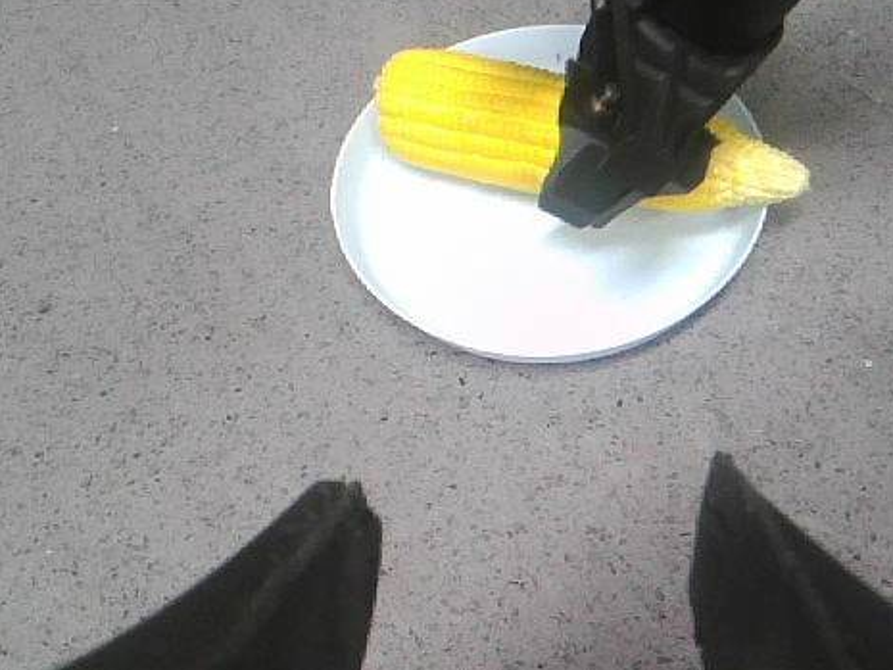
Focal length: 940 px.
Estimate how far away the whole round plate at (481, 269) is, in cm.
38.7
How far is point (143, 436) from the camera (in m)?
0.360
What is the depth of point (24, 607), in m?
0.326
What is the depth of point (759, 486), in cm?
33.4
